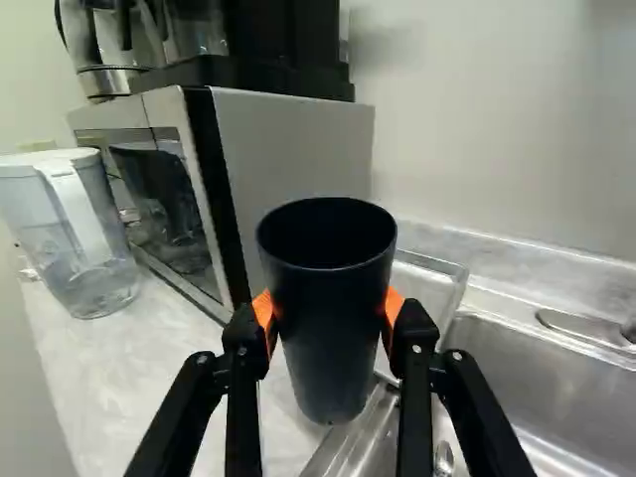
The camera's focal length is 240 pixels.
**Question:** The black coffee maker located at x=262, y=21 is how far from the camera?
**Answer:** 31.3cm.

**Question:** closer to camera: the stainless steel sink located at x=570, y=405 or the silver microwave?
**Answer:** The silver microwave.

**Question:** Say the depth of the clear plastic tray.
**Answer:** 47.1cm.

